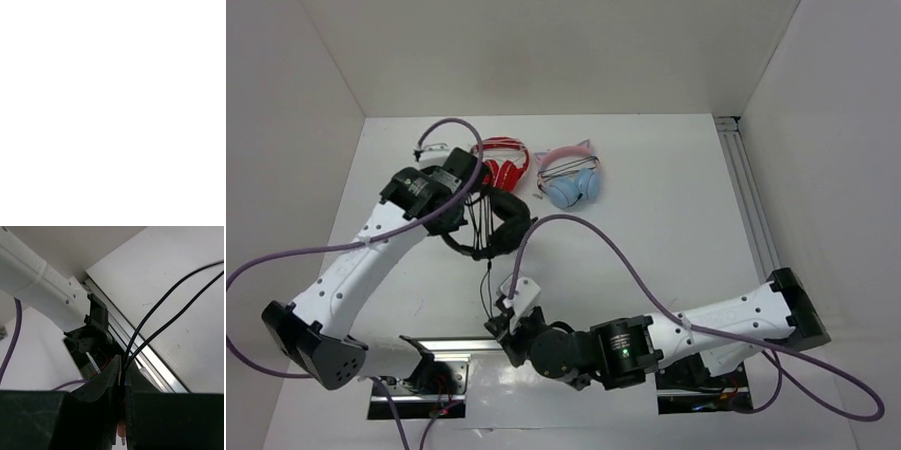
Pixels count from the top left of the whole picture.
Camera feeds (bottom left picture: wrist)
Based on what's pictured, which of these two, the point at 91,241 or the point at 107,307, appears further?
the point at 91,241

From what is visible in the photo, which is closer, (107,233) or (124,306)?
(124,306)

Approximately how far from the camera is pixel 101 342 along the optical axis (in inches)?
14.27

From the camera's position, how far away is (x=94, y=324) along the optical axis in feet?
1.029

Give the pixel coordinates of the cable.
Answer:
(182, 310)

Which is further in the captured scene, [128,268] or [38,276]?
[128,268]

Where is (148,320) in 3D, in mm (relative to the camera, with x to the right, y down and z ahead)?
(89, -42, 445)

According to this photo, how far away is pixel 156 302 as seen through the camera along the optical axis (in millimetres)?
460

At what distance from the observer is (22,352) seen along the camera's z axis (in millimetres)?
543

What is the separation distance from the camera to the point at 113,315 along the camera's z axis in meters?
0.493

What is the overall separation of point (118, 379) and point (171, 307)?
0.375 metres

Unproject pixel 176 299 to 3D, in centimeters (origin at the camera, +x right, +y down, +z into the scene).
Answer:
(16.1, -9.5, 44.2)

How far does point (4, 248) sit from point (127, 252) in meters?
0.451

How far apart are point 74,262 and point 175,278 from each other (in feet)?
1.016

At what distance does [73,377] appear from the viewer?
0.444m

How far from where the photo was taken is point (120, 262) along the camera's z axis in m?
0.577

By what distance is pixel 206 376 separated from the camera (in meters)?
0.339

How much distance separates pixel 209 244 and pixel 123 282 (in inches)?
10.46
